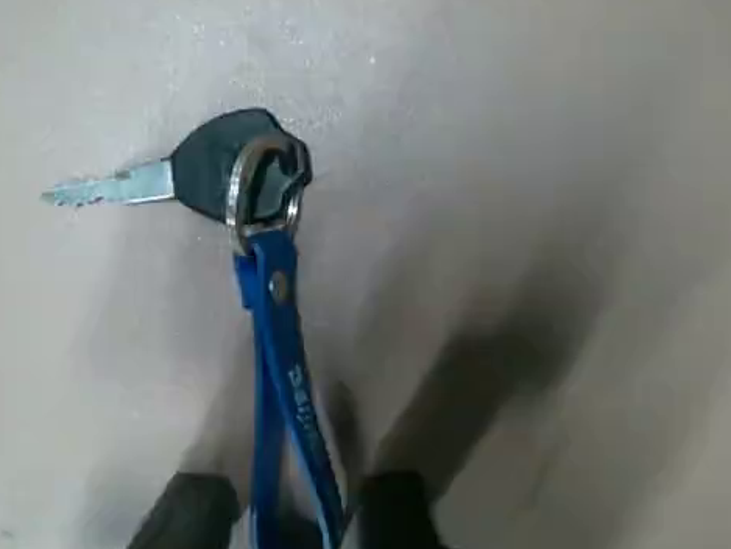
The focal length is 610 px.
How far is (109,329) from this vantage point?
0.154m

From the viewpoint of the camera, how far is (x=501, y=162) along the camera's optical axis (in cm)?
15.7

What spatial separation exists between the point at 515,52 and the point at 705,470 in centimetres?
12.7

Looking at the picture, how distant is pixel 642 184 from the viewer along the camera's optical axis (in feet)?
0.527

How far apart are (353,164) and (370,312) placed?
38 millimetres

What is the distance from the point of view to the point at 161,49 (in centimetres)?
14.7

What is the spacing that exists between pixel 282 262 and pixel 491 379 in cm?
6.5

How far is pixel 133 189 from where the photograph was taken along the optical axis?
15.0 cm

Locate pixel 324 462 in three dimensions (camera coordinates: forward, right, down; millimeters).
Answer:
(156, -11, 49)

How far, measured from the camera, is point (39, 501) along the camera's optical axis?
158mm

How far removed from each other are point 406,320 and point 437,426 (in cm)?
3.1

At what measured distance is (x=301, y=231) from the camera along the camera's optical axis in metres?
0.155

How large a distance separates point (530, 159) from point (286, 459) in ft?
0.337

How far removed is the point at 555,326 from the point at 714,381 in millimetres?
49

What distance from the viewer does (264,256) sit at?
0.142 meters

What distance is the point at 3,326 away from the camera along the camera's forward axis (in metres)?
0.152

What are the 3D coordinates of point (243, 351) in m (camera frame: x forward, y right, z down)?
(0.158, -0.032, 0.021)

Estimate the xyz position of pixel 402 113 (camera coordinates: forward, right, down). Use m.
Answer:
(0.153, 0.009, -0.040)
